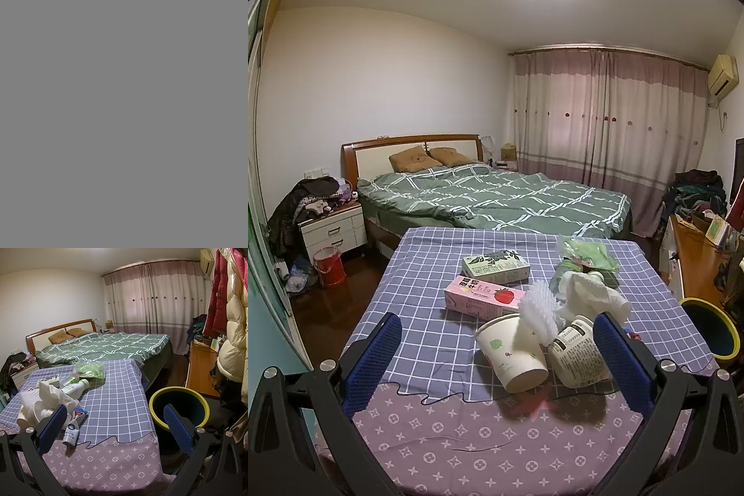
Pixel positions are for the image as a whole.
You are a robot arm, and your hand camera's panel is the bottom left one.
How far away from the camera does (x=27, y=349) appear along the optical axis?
1785 mm

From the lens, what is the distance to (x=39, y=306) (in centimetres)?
176.5

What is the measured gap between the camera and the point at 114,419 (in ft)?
0.955

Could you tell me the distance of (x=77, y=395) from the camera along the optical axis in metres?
0.364

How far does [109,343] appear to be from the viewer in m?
1.873

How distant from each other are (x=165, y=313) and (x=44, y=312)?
9.495 ft

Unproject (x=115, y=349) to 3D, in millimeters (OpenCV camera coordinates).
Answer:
(-108, -280, 1460)

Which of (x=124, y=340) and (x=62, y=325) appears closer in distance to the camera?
(x=124, y=340)

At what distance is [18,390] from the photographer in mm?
1410

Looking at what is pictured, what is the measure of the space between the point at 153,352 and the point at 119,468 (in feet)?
4.141

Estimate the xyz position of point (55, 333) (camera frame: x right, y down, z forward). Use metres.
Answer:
(-1.509, -0.869, 2.193)

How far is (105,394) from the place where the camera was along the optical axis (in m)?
0.394

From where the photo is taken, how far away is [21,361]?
1.481 meters

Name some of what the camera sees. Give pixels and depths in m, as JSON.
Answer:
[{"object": "yellow-rimmed bin", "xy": [179, 393], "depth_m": 0.460}, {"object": "small carton", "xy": [72, 431], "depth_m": 0.227}]

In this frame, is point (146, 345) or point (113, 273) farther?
point (113, 273)

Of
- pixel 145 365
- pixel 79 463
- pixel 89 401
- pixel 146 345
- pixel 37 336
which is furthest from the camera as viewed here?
pixel 37 336

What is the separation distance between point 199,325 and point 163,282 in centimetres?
151.3

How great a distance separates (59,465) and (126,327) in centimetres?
350.6
